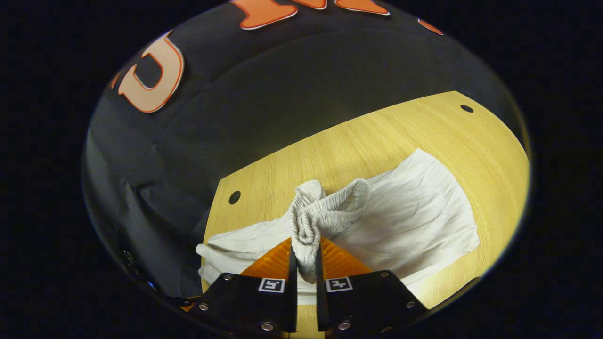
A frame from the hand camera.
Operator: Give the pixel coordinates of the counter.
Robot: (377, 141)
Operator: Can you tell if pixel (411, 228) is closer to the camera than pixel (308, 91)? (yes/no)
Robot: yes
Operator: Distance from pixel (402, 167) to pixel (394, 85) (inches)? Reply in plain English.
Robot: Roughly 15.1 inches.
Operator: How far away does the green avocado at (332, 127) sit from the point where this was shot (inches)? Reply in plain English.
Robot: There isn't a green avocado in this view.
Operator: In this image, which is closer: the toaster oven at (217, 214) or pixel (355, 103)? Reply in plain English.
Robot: I can't spot any toaster oven.
